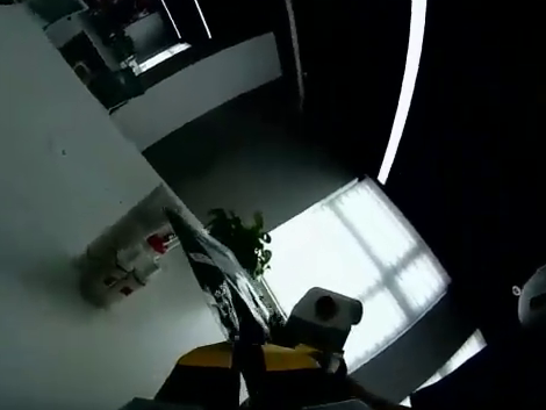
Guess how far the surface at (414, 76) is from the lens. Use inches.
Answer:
about 54.2 in
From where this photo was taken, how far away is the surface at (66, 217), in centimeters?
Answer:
about 30.3 cm
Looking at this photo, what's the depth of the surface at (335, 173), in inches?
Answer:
about 120.6 in
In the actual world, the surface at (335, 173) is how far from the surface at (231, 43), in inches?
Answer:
about 82.6 in
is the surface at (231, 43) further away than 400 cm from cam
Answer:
nope
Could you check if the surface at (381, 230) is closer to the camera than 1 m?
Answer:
nope
